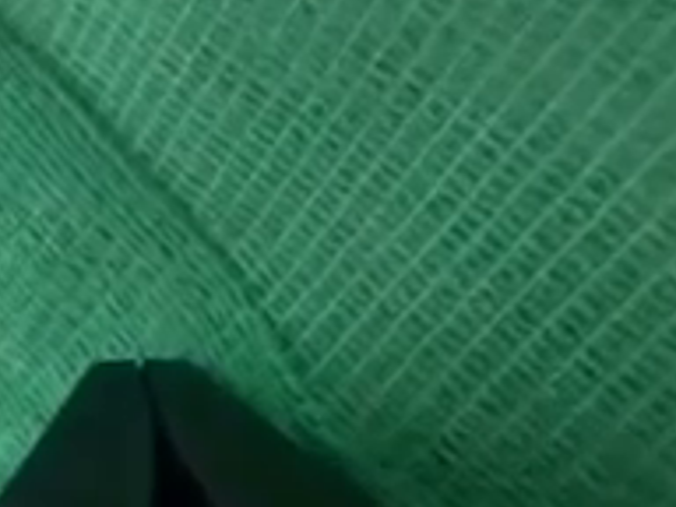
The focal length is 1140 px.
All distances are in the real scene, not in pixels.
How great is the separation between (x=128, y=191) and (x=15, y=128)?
1.4cm

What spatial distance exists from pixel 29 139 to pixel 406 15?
36 mm

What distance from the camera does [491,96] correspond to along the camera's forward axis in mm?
87

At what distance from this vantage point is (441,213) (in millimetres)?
89

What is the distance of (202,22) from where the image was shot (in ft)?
0.316

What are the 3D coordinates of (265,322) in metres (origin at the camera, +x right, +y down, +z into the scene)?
(-0.006, 0.006, 0.095)

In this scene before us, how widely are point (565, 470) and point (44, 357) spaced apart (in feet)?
0.151

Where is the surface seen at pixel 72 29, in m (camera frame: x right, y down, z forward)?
(-0.024, -0.020, 0.102)

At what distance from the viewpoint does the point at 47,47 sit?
103 mm

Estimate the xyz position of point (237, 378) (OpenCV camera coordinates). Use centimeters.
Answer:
(-0.9, 1.0, 9.7)

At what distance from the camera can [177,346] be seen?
0.326 ft

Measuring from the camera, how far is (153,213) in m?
0.099

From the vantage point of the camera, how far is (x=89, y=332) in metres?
0.102

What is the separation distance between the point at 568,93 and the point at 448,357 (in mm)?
21

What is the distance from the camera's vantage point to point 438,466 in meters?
0.090

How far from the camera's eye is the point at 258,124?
0.095 m

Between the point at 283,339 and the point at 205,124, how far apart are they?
1.9 cm

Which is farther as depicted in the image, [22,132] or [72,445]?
[22,132]
